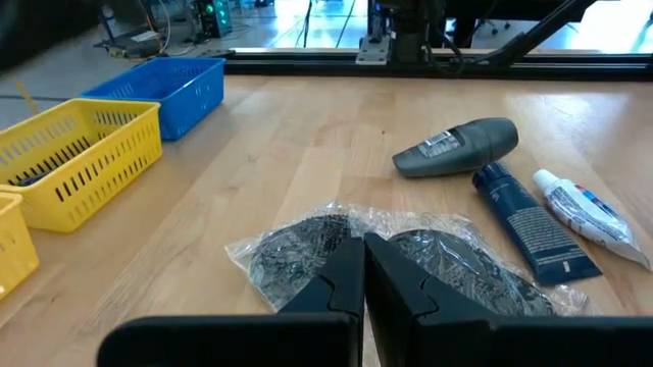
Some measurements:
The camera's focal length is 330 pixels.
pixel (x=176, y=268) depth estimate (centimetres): 23.7
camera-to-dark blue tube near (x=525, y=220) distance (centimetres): 23.7
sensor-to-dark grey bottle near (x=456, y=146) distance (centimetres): 29.8
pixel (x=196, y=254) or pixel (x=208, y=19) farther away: pixel (x=208, y=19)
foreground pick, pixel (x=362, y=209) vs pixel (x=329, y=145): pixel (x=362, y=209)
